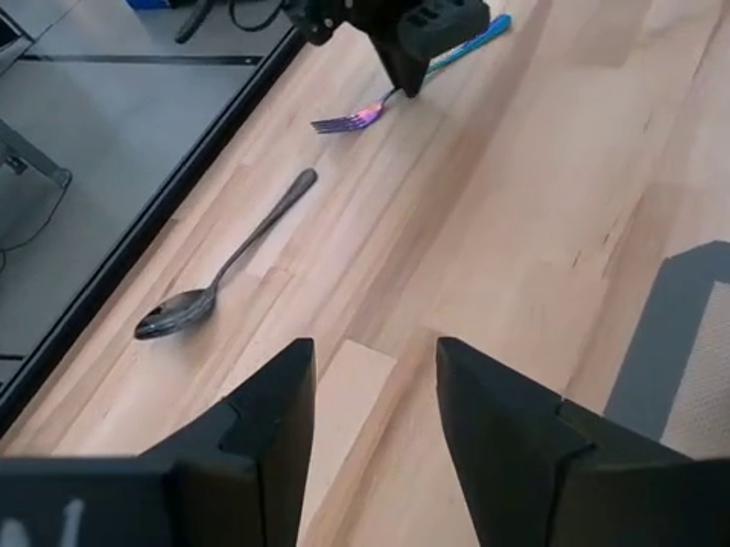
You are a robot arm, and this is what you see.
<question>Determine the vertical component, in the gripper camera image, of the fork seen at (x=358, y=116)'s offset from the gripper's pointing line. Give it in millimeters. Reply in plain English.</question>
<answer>41 mm up relative to the gripper axis.</answer>
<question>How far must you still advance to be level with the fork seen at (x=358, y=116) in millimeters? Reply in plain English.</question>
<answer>It's 396 mm.</answer>
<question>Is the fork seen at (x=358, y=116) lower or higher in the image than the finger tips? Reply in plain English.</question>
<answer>The fork seen at (x=358, y=116) is higher in the image.</answer>
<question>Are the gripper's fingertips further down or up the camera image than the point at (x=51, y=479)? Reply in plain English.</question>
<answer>In the camera image, the gripper's fingertips appear further up.</answer>
